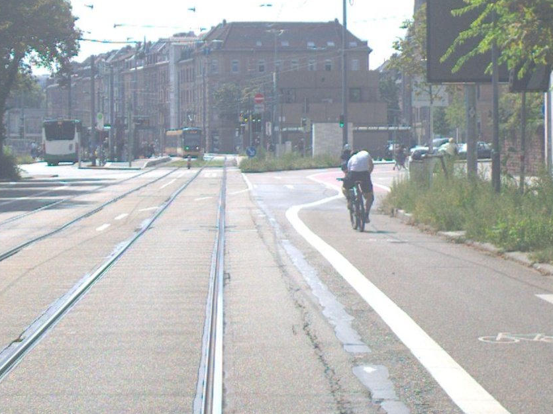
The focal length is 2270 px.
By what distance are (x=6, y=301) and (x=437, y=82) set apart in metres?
33.8

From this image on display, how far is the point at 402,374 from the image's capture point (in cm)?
1489

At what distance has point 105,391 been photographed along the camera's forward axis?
1390cm

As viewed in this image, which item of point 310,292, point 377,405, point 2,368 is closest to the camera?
point 377,405

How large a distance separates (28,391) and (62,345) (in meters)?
3.41

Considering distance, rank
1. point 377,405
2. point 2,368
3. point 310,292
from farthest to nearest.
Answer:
point 310,292, point 2,368, point 377,405

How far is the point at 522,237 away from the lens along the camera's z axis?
107ft

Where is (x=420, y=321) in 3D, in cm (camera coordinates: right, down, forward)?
(122, 97, 1929)

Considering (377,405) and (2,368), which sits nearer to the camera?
(377,405)

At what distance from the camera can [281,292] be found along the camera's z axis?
2295 centimetres

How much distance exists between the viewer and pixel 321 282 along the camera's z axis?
2442 cm

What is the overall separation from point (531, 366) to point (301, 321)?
3.88 meters

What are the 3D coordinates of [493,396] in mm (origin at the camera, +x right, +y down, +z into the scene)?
(1314, 1145, 13845)

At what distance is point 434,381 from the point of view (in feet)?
47.7

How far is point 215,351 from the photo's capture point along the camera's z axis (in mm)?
16711

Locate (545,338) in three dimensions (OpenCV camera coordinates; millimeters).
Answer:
(2117, 1029, 17956)

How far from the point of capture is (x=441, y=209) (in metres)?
45.5

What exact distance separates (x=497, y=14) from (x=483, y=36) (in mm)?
557

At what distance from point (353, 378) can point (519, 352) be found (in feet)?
8.06

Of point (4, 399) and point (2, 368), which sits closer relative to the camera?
point (4, 399)

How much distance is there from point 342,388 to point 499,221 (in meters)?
22.1

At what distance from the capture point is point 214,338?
58.1 feet
